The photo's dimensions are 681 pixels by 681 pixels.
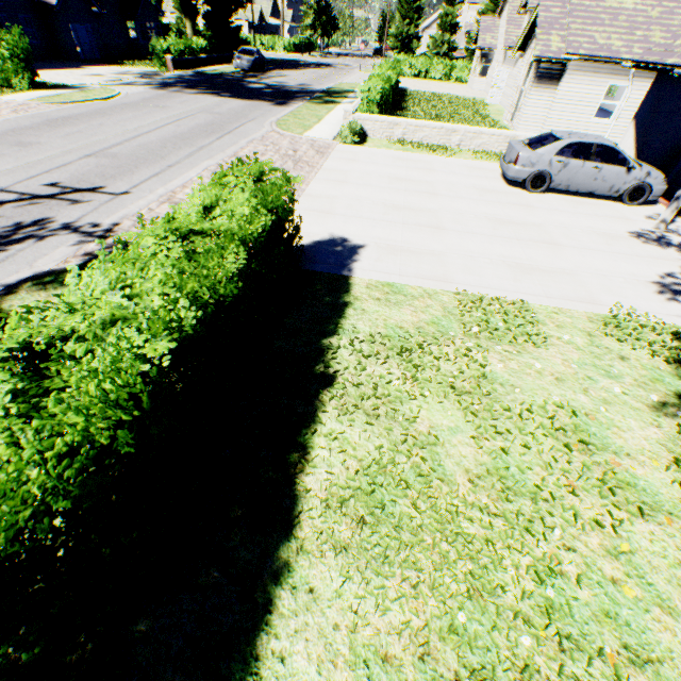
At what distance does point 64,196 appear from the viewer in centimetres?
826

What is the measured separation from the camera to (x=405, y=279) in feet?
21.7

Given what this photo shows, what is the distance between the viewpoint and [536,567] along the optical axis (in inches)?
122

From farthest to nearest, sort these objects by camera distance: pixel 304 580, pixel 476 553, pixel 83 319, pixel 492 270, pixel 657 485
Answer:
pixel 492 270 > pixel 657 485 > pixel 476 553 > pixel 304 580 > pixel 83 319

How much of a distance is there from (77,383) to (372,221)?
7509 millimetres

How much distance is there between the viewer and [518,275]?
7070 mm

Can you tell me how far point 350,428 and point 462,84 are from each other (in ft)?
153

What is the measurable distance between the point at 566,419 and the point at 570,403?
330mm

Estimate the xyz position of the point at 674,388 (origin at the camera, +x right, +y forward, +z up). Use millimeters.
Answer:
(4864, 4965, -706)

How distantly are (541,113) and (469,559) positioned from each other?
22810 mm

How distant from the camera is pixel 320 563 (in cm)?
302

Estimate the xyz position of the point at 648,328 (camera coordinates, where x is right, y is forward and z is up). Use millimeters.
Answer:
(5428, 6000, 216)

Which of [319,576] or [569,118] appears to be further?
[569,118]

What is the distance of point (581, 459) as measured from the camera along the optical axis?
13.1 feet

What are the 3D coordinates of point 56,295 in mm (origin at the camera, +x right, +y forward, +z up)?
(-1983, 2381, 316)

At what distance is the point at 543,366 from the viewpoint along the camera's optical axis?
511cm

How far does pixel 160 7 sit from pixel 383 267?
158 ft

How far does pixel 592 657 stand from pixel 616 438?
2498 mm

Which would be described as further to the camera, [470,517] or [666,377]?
[666,377]

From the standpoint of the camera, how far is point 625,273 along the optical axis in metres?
7.46

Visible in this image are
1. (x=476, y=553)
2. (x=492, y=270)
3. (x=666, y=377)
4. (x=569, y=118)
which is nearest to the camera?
(x=476, y=553)

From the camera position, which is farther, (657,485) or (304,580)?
(657,485)

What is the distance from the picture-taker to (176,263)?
10.8 ft
